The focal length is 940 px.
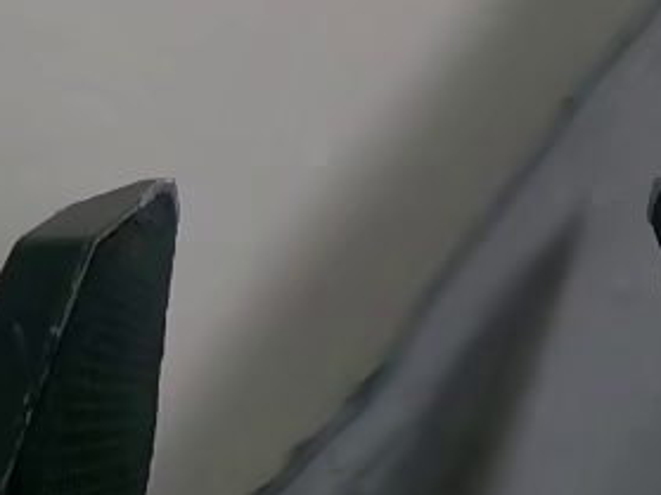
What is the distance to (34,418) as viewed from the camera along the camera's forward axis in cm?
6.5

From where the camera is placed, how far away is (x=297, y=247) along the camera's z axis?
12.9 cm

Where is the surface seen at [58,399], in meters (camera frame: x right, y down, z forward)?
(-0.019, 0.011, 0.068)

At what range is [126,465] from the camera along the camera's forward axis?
0.084m

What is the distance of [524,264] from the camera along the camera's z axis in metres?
0.124

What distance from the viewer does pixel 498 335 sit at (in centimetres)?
11.8

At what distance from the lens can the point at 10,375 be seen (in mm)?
67

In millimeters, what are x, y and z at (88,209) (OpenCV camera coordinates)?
(-23, -4, 90)

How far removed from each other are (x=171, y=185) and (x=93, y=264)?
27 mm

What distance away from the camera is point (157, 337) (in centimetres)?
9.7

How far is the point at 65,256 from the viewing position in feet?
0.250

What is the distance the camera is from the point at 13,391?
66mm

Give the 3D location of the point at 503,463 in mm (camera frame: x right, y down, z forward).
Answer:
(20, 24, 111)
